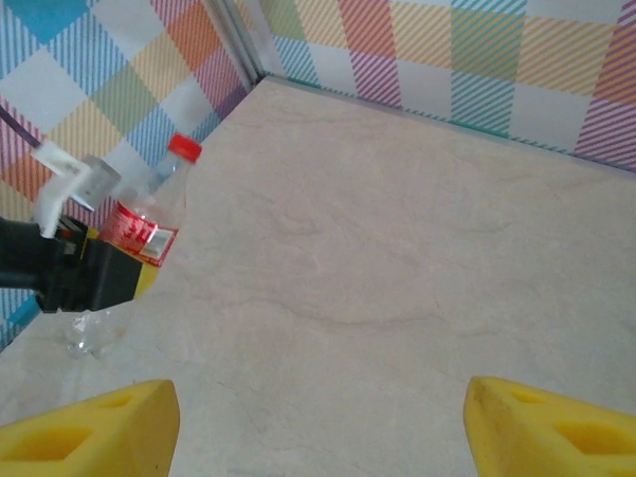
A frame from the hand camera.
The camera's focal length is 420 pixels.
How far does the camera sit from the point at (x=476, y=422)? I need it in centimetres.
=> Looks like 8.7 centimetres.
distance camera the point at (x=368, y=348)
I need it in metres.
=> I'd say 0.473 metres.
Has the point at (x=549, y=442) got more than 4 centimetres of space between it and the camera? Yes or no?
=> yes
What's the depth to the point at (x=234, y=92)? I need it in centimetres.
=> The point at (x=234, y=92) sits about 86.0 centimetres away.
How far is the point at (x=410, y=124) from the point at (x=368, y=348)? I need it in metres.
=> It's about 0.358 metres.
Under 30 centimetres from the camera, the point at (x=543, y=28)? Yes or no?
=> no
